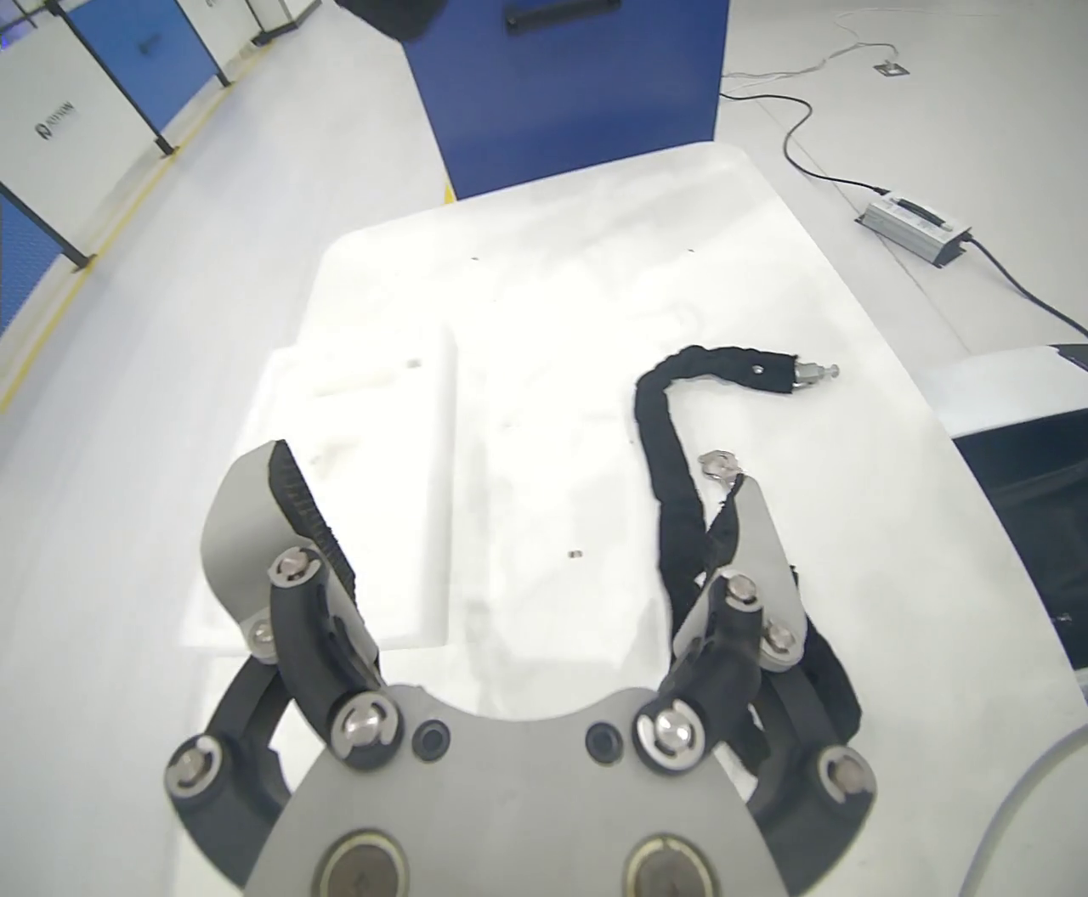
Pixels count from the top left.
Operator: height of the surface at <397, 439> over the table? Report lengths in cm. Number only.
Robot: 3.3
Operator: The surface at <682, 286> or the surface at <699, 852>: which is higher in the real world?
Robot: surface at <699, 852>
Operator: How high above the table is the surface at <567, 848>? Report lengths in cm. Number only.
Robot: 23.6
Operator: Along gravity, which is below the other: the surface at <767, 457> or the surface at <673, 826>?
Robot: surface at <767, 457>
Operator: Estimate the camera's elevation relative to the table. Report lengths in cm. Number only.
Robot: 30.2
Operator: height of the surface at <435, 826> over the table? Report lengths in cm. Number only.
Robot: 23.9
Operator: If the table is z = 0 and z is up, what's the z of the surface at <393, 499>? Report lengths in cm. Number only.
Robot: 3.5
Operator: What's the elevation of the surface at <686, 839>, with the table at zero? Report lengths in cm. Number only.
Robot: 23.2
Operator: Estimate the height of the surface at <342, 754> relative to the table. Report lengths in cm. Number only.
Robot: 24.0
